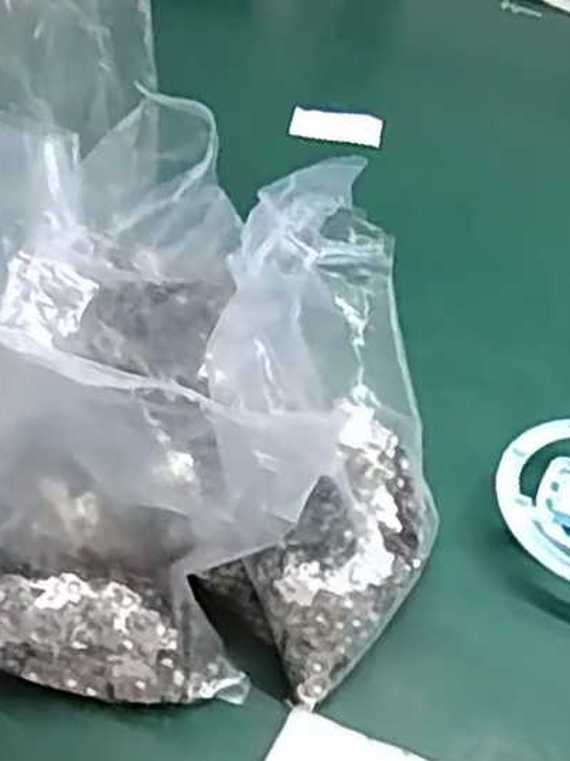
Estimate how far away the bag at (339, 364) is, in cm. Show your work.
Edges: (360, 156), (301, 706)
Physical size ≈ 21.5 cm
Size in pixels = √((360 − 301)² + (706 − 156)²) = 553 px
Focal length ≈ 1010 px
Depth = focal length × physical size ÷ size in pixels = 1010 × 21.5 ÷ 553 = 39.3 cm
